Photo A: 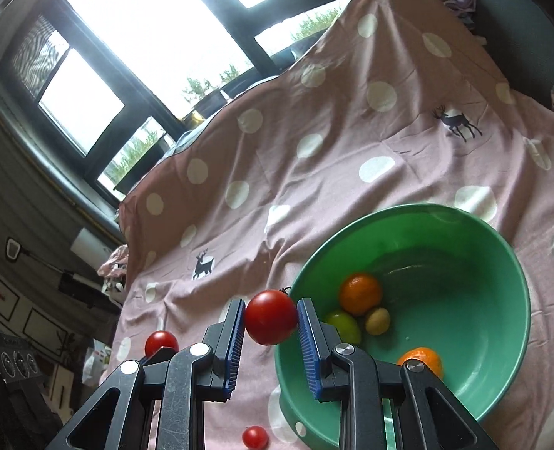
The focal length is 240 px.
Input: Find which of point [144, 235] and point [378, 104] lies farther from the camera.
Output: Point [144, 235]
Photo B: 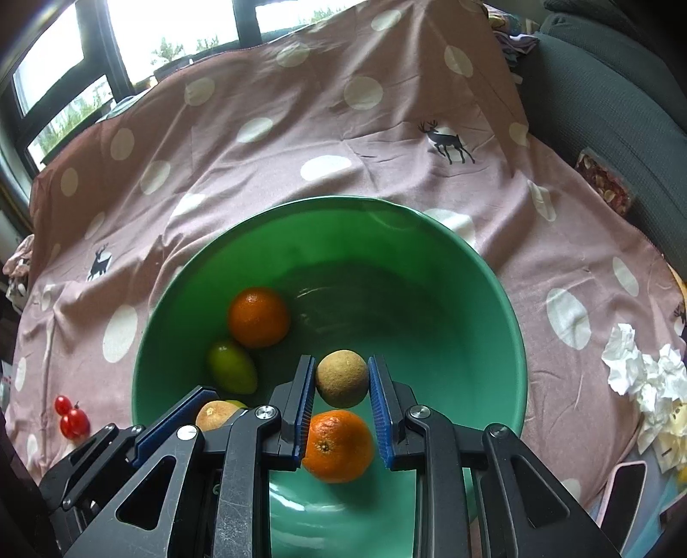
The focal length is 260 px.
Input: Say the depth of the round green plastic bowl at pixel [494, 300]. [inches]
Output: 4.6 in
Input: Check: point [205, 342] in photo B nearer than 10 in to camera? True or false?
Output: True
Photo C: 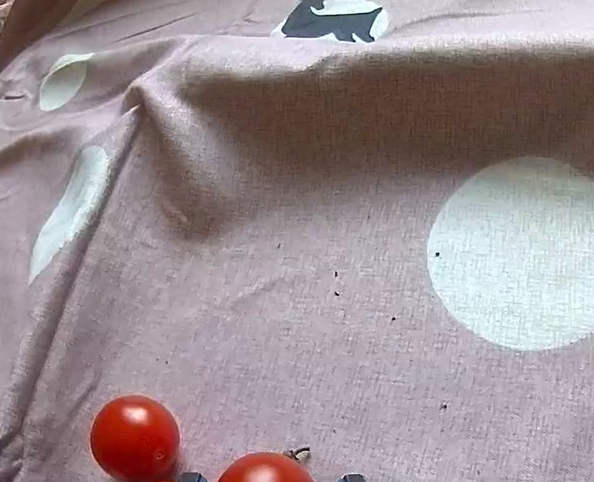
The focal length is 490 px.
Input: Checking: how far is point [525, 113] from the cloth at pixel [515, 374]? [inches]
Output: 3.7 in
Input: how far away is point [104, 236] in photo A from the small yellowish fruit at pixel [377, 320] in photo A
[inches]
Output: 56.9 in
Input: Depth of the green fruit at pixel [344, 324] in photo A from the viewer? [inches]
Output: 8.3 in
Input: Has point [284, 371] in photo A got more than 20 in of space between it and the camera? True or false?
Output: False
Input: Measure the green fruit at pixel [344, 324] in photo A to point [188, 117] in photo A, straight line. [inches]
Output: 53.6 in
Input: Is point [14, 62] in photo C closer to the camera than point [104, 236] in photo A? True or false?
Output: True
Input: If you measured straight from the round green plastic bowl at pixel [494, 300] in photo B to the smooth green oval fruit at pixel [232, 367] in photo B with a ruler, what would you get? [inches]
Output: 6.5 in
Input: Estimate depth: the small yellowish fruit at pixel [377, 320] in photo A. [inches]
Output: 7.7 in
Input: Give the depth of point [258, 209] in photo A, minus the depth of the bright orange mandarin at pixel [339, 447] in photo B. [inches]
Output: 14.8 in
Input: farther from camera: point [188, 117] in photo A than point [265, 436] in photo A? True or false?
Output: True
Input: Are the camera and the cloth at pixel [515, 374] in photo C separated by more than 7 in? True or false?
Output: False
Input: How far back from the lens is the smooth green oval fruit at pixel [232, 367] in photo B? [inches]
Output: 6.5 in
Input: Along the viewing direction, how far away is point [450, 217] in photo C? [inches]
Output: 6.4 in
